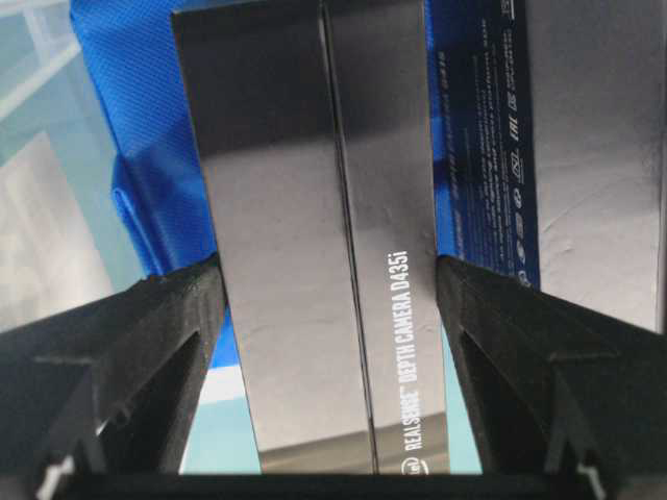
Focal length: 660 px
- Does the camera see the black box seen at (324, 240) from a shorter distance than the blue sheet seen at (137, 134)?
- Yes.
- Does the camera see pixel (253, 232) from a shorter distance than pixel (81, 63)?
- Yes.
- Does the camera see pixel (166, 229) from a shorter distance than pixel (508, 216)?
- No.
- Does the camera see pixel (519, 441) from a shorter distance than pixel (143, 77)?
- Yes.
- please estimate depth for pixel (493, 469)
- 123 millimetres.
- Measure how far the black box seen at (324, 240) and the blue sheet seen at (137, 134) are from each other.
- 84 millimetres.
